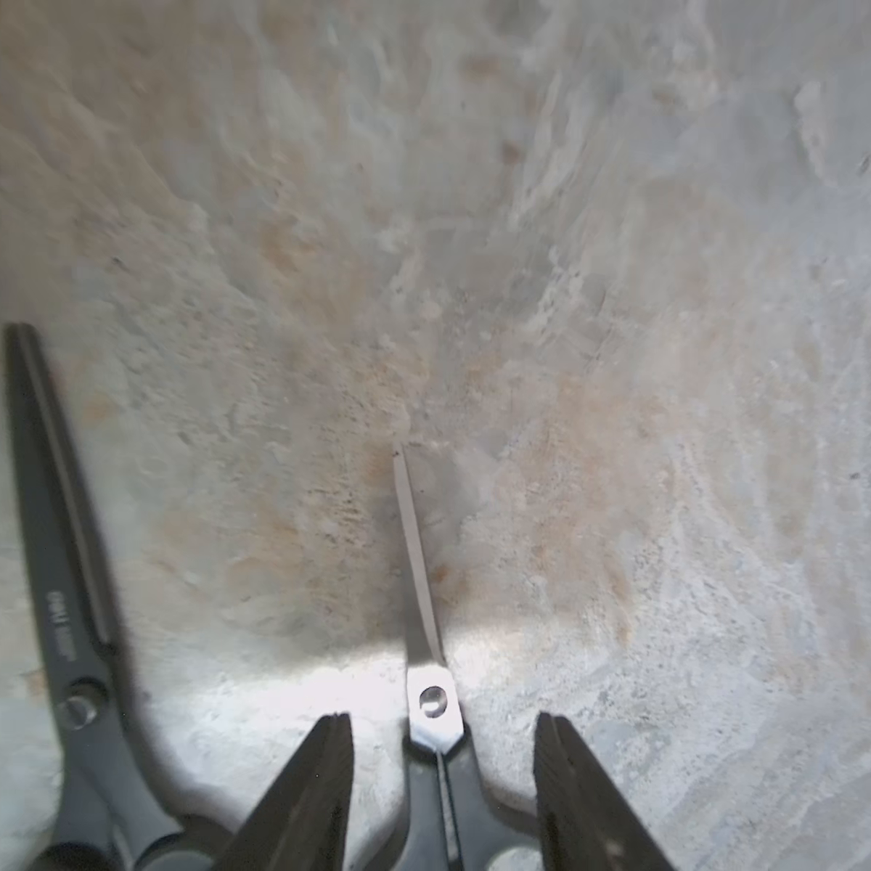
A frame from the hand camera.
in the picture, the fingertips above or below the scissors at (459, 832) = above
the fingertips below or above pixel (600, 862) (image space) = above
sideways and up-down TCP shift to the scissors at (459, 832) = right by 0.1 cm; down by 5.1 cm
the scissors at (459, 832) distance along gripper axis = 0.7 cm
